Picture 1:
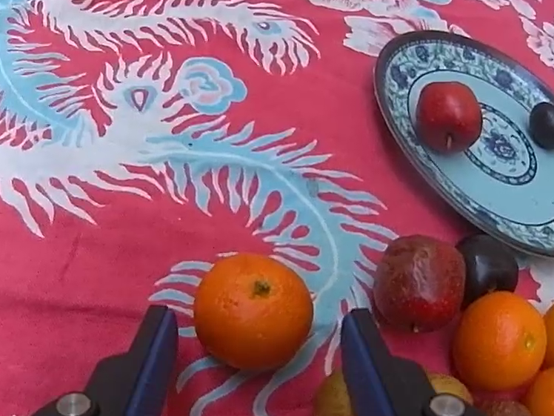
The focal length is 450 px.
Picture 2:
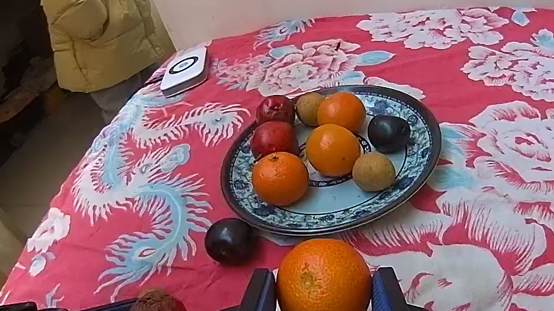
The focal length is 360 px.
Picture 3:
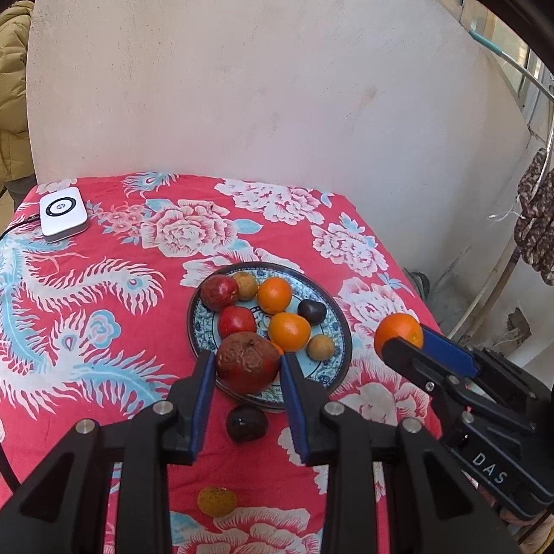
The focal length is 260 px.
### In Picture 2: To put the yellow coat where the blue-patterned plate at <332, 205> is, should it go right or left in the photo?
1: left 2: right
2

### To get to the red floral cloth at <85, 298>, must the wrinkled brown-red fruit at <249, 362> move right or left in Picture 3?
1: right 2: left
2

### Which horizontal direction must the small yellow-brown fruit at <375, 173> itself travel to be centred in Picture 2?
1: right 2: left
2

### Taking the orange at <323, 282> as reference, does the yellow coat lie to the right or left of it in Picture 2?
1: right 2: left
2

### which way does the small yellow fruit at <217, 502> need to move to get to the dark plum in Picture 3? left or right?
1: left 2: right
2

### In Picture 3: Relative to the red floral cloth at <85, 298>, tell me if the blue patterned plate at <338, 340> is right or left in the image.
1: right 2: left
1

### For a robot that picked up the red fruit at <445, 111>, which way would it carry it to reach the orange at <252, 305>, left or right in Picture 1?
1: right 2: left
2

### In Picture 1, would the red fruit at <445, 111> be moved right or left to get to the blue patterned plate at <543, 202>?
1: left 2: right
2

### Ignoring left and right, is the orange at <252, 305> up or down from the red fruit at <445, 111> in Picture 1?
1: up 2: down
2

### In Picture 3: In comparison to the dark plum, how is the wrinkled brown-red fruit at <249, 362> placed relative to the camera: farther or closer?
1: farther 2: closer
2

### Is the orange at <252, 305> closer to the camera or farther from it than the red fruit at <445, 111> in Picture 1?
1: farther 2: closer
2

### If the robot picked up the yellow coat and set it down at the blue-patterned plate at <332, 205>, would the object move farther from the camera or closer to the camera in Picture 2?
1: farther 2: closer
2

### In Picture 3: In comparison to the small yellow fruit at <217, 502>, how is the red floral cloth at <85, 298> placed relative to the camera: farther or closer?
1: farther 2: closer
1

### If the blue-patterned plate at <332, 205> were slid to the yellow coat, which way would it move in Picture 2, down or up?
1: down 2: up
2

